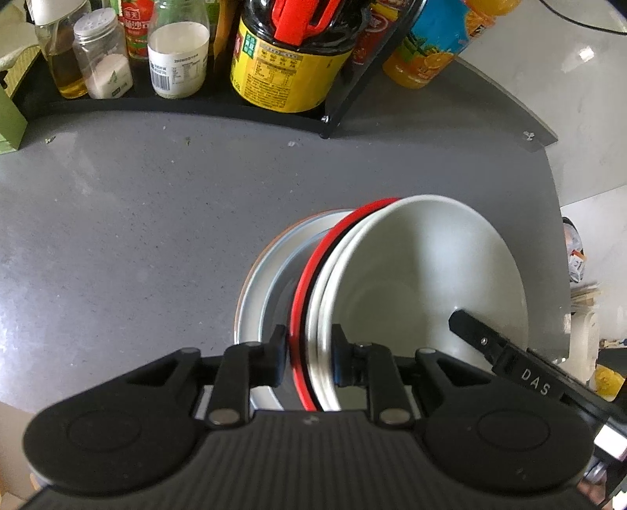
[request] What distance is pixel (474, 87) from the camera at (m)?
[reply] around 0.392 m
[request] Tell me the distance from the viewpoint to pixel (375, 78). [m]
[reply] around 0.331 m
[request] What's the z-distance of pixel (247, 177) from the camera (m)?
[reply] around 0.253 m
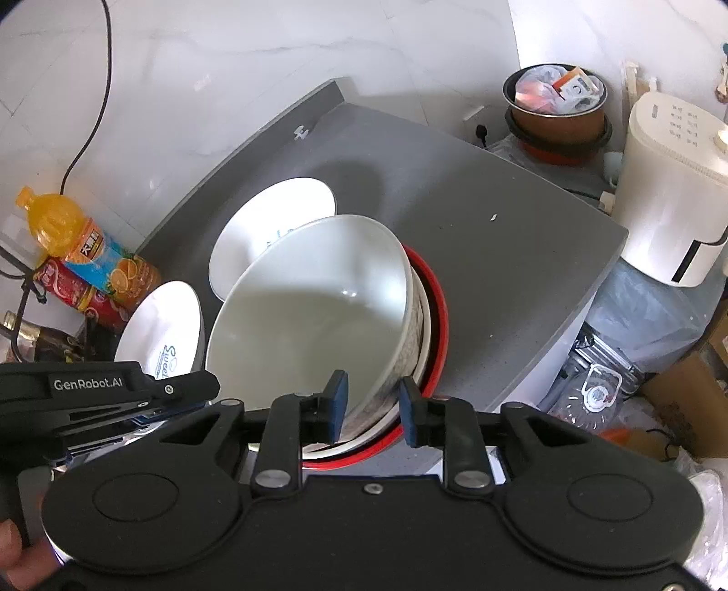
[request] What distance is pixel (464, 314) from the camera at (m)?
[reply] around 0.272 m
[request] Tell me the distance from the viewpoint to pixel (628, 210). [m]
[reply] around 0.396 m
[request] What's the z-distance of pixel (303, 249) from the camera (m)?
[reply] around 0.213 m
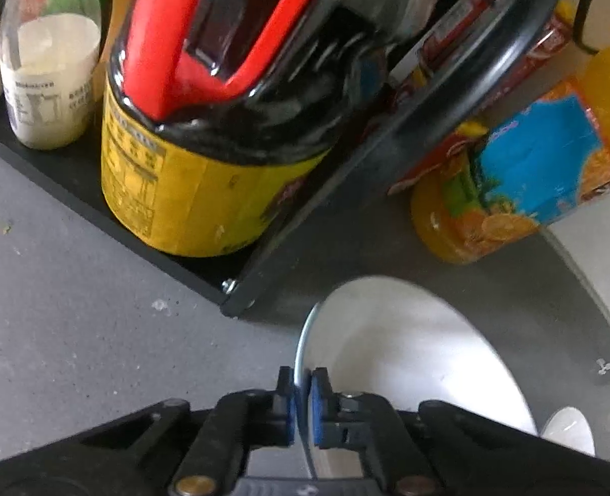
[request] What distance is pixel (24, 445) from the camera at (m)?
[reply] around 0.127 m
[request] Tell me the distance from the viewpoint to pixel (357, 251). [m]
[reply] around 0.261 m
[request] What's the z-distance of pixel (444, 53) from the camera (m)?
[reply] around 0.196 m
